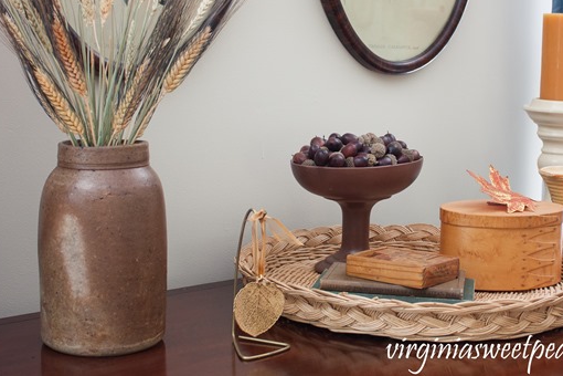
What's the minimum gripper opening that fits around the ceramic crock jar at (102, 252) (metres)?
Approx. 0.16 meters
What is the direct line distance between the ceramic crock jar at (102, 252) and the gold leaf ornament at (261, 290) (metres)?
Approx. 0.23 meters
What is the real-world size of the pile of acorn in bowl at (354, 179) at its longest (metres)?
Approx. 0.22 meters
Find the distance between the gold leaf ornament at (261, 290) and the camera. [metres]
Approx. 1.79 meters
